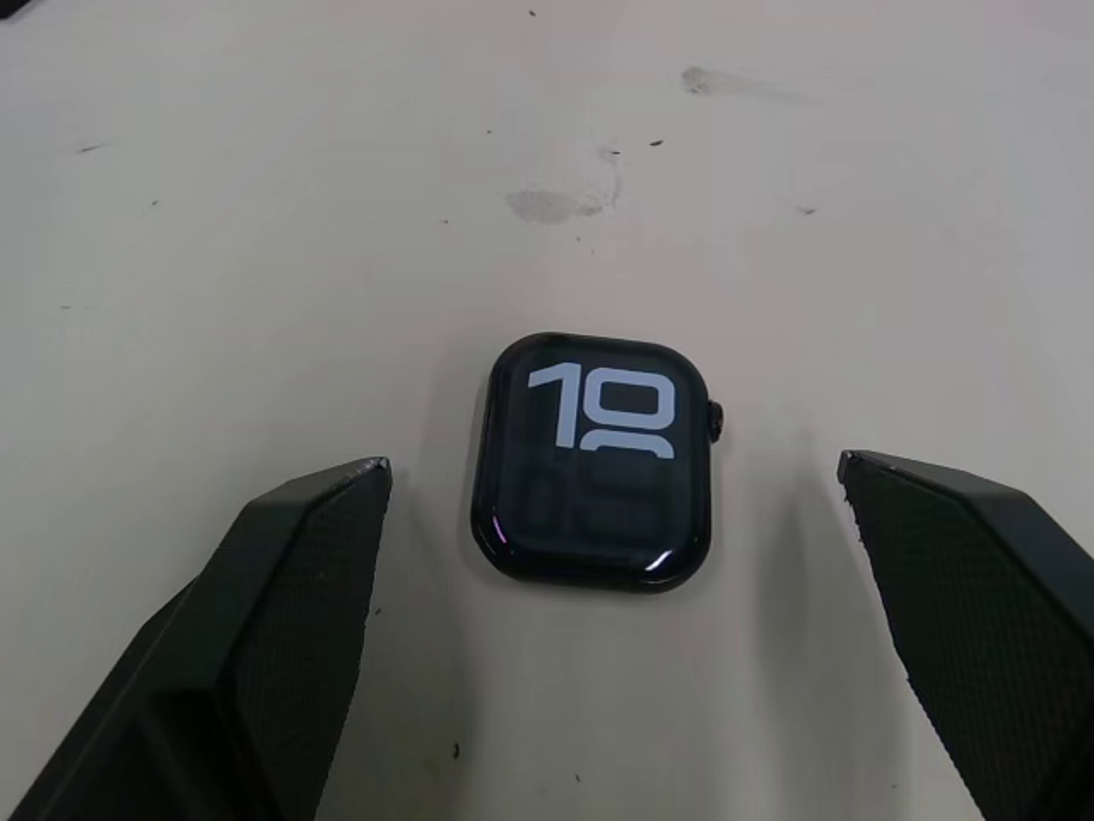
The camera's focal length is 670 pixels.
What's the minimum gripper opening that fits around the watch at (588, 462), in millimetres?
around 36 millimetres
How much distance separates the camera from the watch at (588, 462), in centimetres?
around 10.1 centimetres
